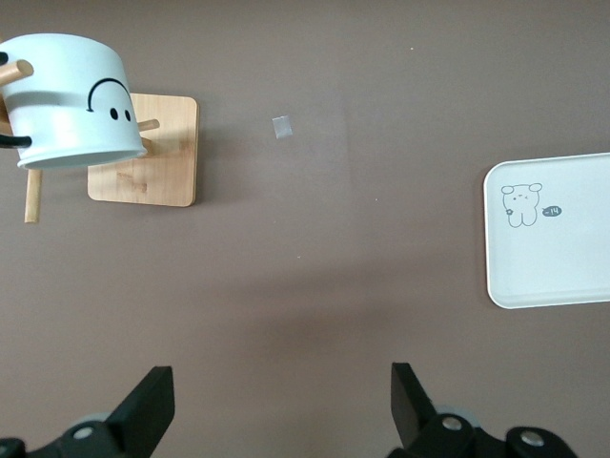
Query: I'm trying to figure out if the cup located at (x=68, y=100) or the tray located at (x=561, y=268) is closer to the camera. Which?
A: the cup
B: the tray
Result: A: the cup
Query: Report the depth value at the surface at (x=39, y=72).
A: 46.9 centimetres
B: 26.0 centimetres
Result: B: 26.0 centimetres
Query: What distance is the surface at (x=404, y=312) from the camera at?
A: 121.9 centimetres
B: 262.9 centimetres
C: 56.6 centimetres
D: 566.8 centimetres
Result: C: 56.6 centimetres
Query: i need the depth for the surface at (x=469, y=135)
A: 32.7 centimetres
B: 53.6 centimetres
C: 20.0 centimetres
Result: B: 53.6 centimetres
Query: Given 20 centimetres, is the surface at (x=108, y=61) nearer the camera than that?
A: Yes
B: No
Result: B: No
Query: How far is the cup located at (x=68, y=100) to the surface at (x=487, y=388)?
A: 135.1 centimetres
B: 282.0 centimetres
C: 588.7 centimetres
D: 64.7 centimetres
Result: D: 64.7 centimetres
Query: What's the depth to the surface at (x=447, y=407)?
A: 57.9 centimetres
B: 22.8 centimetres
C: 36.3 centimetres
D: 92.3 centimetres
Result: A: 57.9 centimetres
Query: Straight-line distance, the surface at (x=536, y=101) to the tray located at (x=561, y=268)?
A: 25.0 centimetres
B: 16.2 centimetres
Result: A: 25.0 centimetres
